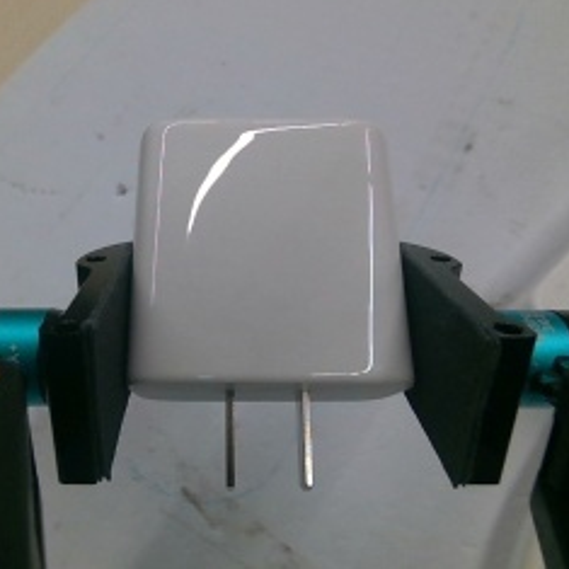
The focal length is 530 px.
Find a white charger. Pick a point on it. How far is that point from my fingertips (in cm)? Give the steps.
Where the fingertips would meet: pixel (263, 308), depth: about 11.2 cm
White charger: pixel (269, 320), depth: about 9.4 cm
Ahead = object depth - fingertip depth = 9.4 - 11.2 = -1.8 cm
Right of the fingertips: about -0.1 cm
Down from the fingertips: about 0.1 cm
Distance = sqrt(ahead^2 + right^2 + down^2) = sqrt((-1.8)^2 + (-0.1)^2 + 0.1^2) = 1.8 cm
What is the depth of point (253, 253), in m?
0.097
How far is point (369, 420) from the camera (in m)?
0.178
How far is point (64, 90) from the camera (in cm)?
25.8
